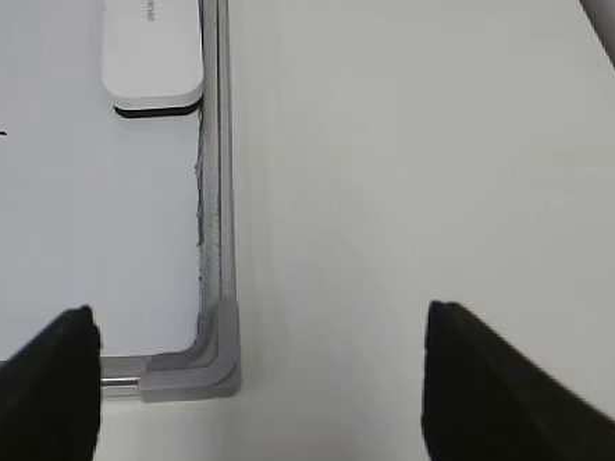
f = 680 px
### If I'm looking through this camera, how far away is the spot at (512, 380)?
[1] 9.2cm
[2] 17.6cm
1

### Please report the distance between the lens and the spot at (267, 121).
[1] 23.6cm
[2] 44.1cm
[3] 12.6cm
2

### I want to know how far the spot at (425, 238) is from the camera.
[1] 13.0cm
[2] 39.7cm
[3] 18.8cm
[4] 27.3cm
2

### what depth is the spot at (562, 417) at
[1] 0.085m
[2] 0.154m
1

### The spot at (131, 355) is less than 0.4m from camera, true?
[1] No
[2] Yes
2

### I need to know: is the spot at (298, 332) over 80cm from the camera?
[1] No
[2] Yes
1

